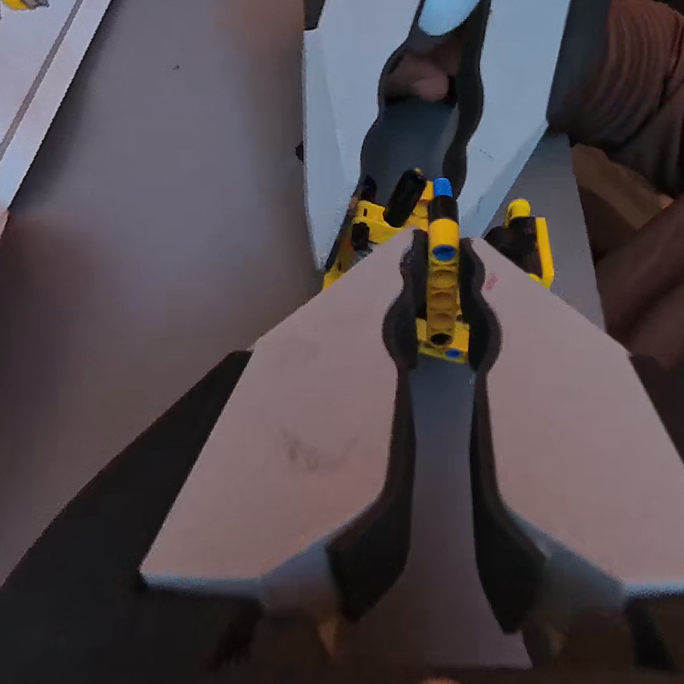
* **pixel (528, 527) z-depth:** 7 cm
* **distance camera to pixel (627, 428):** 8 cm
* **pixel (1, 265) to pixel (16, 590) depth separation:** 7 cm
* **depth at pixel (449, 209):** 14 cm
* **pixel (185, 320) depth (from camera):** 16 cm
